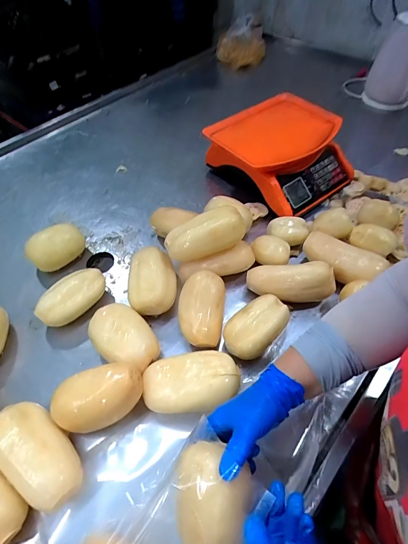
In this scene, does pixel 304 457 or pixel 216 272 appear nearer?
pixel 304 457

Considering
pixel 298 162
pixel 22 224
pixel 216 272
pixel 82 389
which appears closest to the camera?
pixel 82 389

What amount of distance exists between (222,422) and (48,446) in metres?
0.23

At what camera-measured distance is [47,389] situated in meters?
0.52

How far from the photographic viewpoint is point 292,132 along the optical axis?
0.80 m

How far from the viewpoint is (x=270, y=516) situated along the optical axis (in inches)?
12.77

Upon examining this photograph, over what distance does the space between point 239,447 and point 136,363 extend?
0.21 metres

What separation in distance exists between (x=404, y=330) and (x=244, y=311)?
0.755 feet

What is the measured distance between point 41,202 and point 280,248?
611 mm

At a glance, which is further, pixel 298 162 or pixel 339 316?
pixel 298 162

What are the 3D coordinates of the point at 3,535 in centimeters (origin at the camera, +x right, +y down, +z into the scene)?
(-24.0, 31.6, 37.9)

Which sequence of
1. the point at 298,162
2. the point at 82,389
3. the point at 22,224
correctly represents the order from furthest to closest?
1. the point at 22,224
2. the point at 298,162
3. the point at 82,389

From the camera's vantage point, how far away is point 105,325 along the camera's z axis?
1.685ft

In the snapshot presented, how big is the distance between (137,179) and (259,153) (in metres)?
0.34

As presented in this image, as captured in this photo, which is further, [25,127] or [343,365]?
[25,127]

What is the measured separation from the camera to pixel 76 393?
436 mm

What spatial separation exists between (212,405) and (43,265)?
42.3cm

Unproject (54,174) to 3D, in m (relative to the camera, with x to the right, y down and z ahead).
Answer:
(-0.399, -0.261, 0.846)

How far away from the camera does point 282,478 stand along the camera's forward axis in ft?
1.43

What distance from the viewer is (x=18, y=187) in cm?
81.9

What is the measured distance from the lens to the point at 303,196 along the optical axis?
2.309 ft

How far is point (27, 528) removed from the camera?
1.361ft

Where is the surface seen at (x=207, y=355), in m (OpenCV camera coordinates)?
(0.005, 0.127, 0.480)
